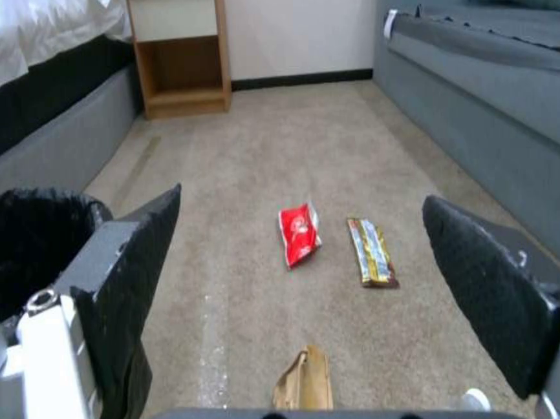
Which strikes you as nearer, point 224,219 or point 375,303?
point 375,303

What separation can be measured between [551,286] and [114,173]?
1.222m

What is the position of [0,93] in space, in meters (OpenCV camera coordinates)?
(-0.677, -0.211, 0.742)

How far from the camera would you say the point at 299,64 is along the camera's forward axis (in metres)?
1.771

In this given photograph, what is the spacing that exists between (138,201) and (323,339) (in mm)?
671

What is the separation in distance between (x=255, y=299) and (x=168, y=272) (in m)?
0.218

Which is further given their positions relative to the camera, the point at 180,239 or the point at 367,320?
the point at 180,239

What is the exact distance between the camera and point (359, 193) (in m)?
0.927

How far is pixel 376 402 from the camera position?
1.564 feet

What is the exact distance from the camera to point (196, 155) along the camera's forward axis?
1.183m

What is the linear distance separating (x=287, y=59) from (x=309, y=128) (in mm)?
585

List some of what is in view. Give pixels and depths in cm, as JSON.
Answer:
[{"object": "trash bin", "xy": [13, 244], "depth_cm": 40.7}, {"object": "red-and-white snack packet", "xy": [300, 234], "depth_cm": 73.1}, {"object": "gold-brown bar wrapper", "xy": [372, 253], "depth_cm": 70.7}, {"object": "crumpled brown paper wrapper", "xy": [304, 381], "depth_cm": 46.8}]

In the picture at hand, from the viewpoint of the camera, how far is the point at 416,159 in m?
1.059

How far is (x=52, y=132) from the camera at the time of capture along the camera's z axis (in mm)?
888

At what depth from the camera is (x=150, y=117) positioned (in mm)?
1518

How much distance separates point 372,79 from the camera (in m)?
1.815

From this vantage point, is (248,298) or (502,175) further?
(502,175)

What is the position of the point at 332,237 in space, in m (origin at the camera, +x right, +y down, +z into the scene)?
(0.128, 0.051, 0.780)
